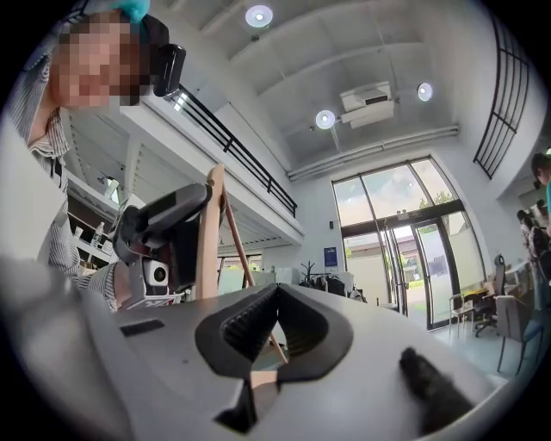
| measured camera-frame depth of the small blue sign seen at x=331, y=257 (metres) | 2.8 |
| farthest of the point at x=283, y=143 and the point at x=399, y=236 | point at x=283, y=143 |
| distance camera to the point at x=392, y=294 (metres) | 2.0 |
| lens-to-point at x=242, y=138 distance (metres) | 2.8 |
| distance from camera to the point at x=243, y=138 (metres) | 2.8 |
